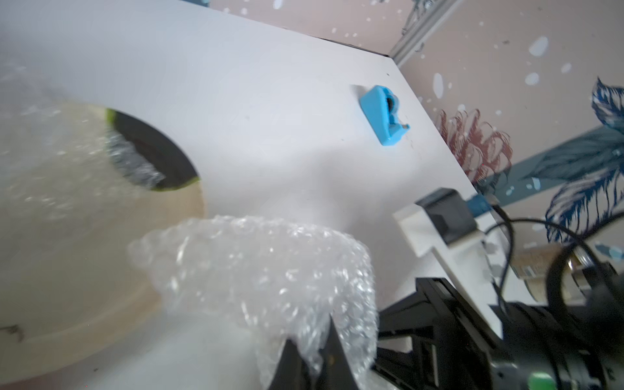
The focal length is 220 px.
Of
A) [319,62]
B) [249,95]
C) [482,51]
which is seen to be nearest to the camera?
[249,95]

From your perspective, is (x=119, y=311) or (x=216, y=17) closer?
(x=119, y=311)

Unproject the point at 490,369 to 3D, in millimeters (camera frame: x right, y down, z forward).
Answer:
(101, 93, 122)

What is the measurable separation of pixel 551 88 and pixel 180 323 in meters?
0.793

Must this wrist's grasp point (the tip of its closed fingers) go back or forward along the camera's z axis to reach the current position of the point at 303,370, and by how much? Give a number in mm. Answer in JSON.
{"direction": "back", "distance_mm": 31}

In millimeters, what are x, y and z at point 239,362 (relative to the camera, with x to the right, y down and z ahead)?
(-52, 116, 159)

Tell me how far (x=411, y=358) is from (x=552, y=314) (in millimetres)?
101

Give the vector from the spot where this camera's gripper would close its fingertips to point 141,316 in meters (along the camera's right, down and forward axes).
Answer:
(-0.105, 0.022, 0.039)

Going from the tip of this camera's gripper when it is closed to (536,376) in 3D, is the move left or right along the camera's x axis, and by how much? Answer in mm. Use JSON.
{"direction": "right", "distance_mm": 138}

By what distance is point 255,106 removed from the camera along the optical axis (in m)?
0.275

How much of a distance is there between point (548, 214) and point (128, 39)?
87.8 centimetres

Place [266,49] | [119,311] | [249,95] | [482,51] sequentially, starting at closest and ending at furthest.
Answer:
[119,311]
[249,95]
[266,49]
[482,51]

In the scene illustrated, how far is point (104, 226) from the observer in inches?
5.62

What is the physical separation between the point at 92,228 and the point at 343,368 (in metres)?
0.168

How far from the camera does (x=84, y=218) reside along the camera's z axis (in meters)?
0.136

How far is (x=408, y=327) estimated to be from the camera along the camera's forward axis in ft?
0.527

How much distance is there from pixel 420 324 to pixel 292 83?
0.322 metres

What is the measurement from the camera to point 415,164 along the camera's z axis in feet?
1.496

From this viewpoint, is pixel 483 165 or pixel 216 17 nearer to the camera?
pixel 216 17

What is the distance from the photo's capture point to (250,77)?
0.291m

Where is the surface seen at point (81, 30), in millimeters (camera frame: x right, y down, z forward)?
(-207, -137, 197)

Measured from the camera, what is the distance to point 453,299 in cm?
17.5

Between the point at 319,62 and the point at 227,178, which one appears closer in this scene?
the point at 227,178

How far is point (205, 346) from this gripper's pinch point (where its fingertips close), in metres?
0.106

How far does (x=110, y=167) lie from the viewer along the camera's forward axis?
0.151 meters

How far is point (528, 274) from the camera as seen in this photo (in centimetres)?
46.9

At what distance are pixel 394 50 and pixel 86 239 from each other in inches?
31.40
